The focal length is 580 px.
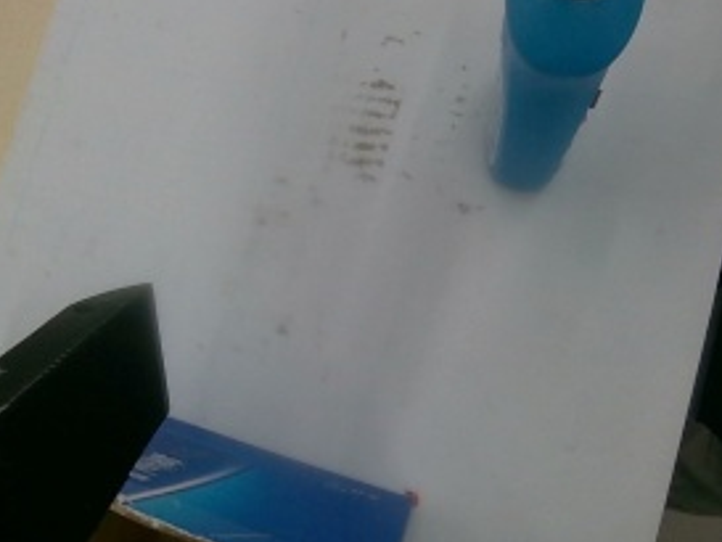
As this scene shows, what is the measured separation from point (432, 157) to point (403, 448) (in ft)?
0.63

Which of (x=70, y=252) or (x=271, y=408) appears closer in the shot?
(x=271, y=408)

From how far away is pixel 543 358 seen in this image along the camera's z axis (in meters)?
0.36

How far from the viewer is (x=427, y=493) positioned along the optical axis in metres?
0.35

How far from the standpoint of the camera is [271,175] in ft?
1.32

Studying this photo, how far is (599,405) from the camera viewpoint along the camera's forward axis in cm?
34.7

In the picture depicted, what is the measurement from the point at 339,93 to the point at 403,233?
4.30 inches

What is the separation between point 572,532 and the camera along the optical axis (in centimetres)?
33.9

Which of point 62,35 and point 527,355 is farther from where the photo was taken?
point 62,35

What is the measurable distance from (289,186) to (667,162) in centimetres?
24.7

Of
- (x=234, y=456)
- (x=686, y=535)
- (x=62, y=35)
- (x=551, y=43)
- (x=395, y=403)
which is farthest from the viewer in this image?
(x=686, y=535)

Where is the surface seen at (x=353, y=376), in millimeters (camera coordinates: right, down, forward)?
(-5, 69, 372)

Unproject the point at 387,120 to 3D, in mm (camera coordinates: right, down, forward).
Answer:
(18, -102, 394)

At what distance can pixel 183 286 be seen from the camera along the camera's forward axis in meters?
0.40

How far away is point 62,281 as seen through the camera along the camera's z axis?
0.41 m

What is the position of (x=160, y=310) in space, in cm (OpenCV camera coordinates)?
(-13.9, 2.8, 39.9)

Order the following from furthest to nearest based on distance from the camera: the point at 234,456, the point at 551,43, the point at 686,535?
the point at 686,535, the point at 234,456, the point at 551,43

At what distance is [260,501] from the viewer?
280 mm

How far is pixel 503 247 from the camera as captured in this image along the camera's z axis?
0.37 m

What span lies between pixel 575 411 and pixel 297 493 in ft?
0.57

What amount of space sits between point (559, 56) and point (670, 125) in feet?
0.62

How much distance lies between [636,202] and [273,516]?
28.5 centimetres

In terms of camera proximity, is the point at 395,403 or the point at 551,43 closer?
the point at 551,43
